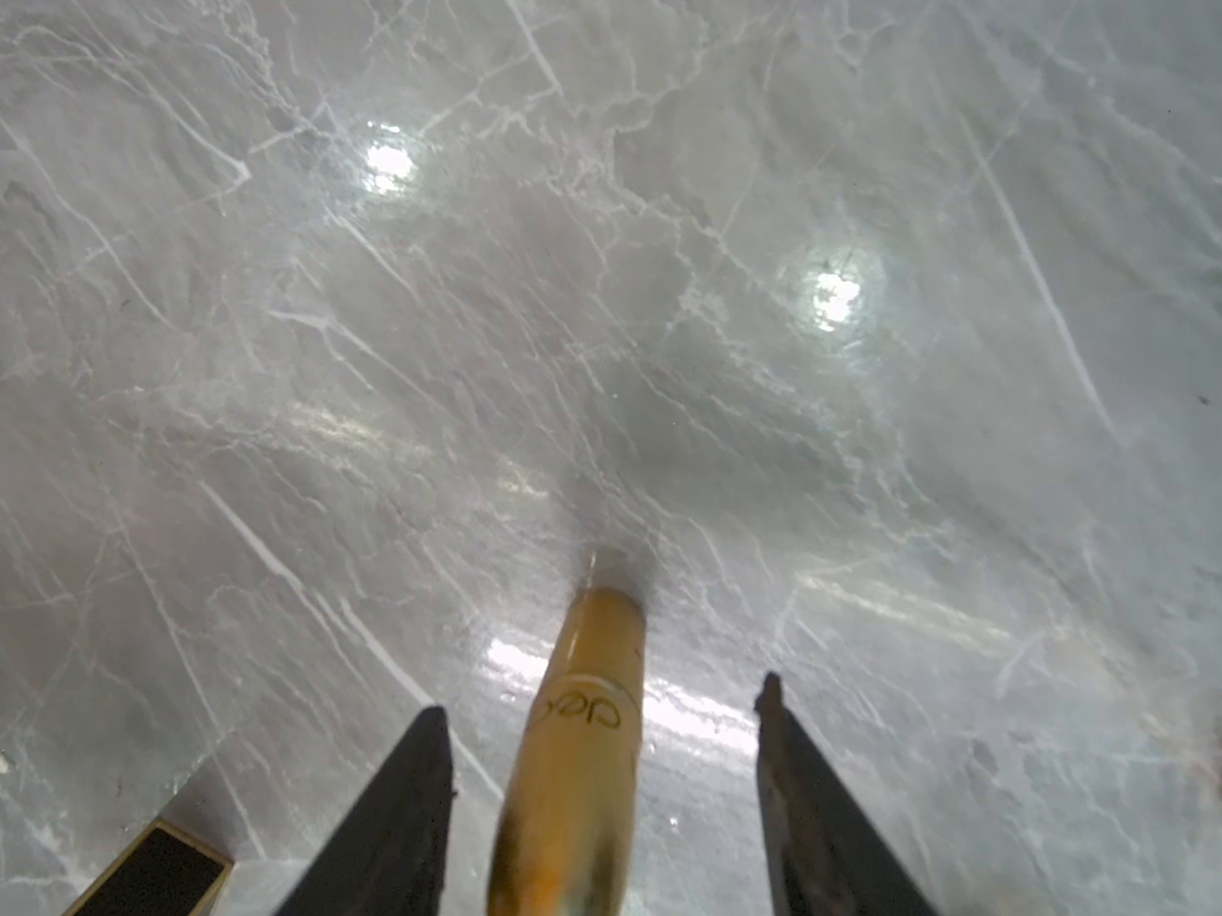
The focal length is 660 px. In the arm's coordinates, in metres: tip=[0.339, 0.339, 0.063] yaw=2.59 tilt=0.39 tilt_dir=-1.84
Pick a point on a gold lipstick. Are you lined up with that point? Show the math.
Gold lipstick: pixel (581, 761)
Spot straight below the gripper: (609, 743)
Gap right in the image ≈ -0.003 m
Gap up in the image ≈ -0.001 m
Image right, in the arm's axes = (cos(yaw), sin(yaw)) = (cos(2.59), sin(2.59)) = (-0.852, 0.524)
Image up, in the arm's axes = (-sin(yaw), cos(yaw)) = (-0.524, -0.852)
Move = gap right * image right + gap up * image up = -0.003 * (-0.852, 0.524) + (-0.001) * (-0.524, -0.852) = (0.003, -0.001) m
Target = tip + move = (0.339, 0.339) + (0.003, -0.001) = (0.342, 0.338) m
Length of the move = sqrt(0.003^2 + (-0.001)^2) = 0.003 m
Lined up (within 0.02 m)? 0.003 < 0.02, so yes
